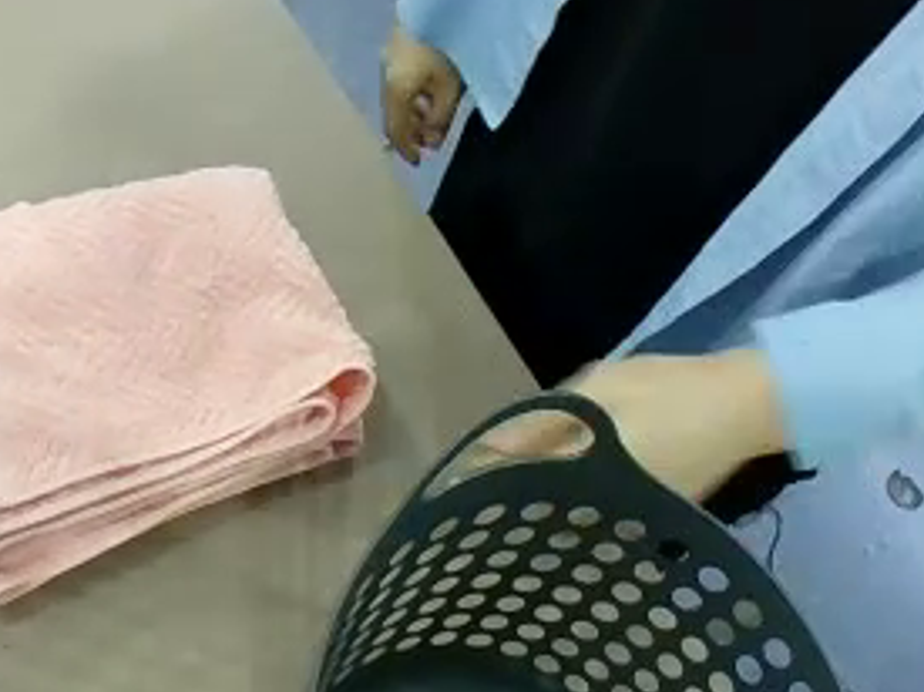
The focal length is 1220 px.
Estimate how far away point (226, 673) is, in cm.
62.4
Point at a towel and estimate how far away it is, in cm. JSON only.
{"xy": [105, 364], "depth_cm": 61.1}
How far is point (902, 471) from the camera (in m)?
2.041
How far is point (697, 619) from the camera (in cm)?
54.4
